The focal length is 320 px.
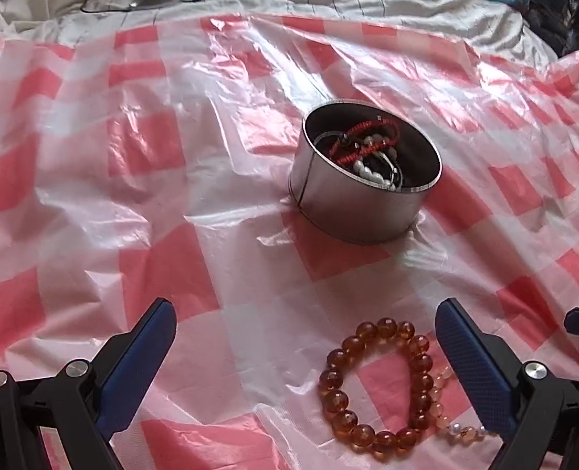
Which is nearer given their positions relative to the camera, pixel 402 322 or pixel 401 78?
pixel 402 322

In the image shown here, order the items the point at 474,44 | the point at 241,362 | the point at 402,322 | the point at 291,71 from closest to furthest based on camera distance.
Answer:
the point at 241,362 → the point at 402,322 → the point at 291,71 → the point at 474,44

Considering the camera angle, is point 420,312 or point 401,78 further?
point 401,78

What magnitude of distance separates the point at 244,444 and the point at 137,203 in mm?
153

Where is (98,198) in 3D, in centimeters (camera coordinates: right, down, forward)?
(-12.3, -2.1, 18.1)

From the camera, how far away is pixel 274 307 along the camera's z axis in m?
0.170

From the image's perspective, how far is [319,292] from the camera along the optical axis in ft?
0.584

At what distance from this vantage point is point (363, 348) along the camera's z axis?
16.3cm

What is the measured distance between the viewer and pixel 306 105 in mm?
278

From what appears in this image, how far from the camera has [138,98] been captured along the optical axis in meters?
0.228

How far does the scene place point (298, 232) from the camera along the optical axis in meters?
0.199

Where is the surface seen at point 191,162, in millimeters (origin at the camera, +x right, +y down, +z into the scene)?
(-67, -48, 210)

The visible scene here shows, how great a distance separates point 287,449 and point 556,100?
71.7cm

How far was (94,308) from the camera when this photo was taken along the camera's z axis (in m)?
0.150

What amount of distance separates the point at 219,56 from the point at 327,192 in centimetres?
22.2

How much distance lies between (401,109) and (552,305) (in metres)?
0.216

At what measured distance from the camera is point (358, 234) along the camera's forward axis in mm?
197

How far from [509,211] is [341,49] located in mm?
273

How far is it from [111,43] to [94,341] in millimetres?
344

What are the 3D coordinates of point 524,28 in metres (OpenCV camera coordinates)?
(0.738, -0.634, 0.654)

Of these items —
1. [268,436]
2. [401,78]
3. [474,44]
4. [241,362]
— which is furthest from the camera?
[474,44]

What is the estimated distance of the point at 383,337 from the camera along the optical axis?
0.167 meters

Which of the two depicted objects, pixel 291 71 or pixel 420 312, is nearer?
pixel 420 312
